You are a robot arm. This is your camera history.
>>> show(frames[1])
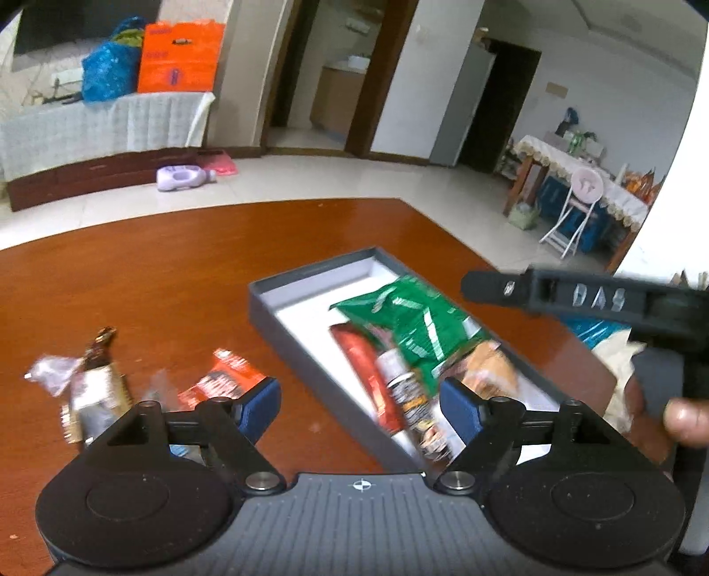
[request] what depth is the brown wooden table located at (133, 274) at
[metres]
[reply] 0.30 meters
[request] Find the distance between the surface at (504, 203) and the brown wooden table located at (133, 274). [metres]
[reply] 3.30 meters
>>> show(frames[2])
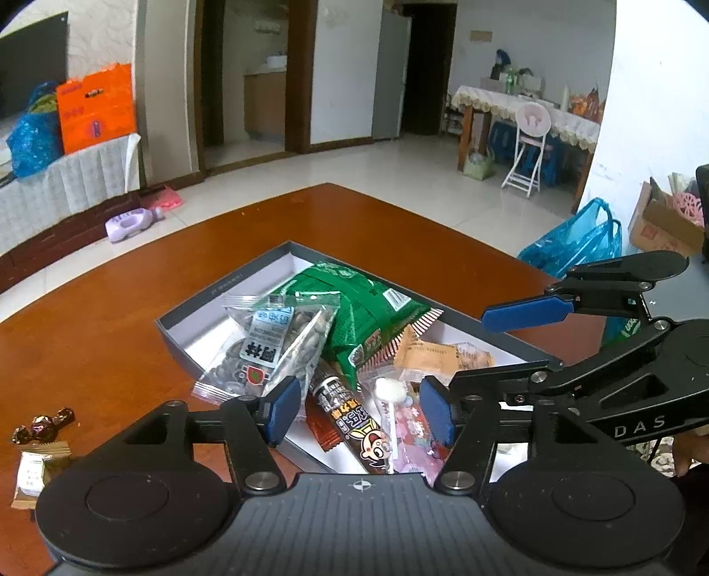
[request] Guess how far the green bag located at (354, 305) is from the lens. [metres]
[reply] 0.23 meters
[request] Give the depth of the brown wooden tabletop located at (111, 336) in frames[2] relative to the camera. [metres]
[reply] 0.26 meters
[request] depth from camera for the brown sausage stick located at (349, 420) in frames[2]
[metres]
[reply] 0.19 meters
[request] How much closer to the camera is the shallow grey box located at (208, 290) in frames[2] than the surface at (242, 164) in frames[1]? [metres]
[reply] 1.66 meters
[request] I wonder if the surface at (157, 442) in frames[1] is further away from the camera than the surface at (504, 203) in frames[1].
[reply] no
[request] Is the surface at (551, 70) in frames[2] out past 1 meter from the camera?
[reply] yes
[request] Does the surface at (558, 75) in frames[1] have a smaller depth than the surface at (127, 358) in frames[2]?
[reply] no
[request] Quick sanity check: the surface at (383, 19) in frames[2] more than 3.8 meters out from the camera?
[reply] no
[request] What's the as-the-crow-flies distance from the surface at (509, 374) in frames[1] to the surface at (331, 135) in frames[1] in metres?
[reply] 3.40 meters
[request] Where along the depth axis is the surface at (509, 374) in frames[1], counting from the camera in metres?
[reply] 0.26 meters
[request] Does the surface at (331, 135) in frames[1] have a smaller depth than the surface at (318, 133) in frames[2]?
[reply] no
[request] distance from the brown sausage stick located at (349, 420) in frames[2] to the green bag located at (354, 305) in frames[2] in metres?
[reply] 0.08 meters
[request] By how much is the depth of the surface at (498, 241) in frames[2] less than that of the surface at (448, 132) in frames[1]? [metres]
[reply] 1.51 meters
